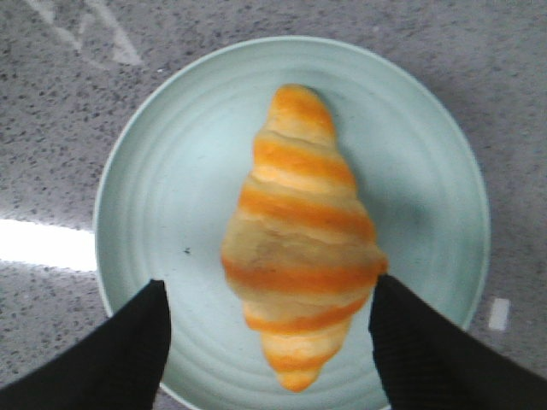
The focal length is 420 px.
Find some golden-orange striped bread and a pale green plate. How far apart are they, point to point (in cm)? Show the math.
Golden-orange striped bread: at (302, 260), depth: about 18.8 cm
Pale green plate: at (179, 162), depth: about 22.3 cm
Difference across the image: about 7.9 cm
Depth difference = 22.3 - 18.8 = 3.5 cm
Straight-line distance = sqrt(difference across the image^2 + depth difference^2) = sqrt(7.9^2 + 3.5^2) = 8.6 cm
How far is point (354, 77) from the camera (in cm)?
22.0
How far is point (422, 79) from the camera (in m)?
0.243
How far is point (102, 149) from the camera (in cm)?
22.1
